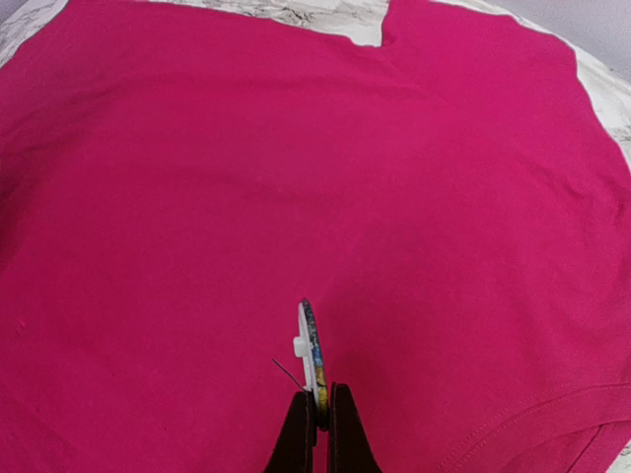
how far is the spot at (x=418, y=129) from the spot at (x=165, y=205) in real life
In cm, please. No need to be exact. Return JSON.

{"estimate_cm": 14}

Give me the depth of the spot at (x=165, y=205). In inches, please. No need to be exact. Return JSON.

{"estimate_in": 7}

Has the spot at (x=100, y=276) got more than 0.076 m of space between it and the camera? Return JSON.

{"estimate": true}

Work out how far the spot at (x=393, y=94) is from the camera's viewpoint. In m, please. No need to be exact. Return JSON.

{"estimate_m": 0.19}

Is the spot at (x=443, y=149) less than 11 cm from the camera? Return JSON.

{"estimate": false}

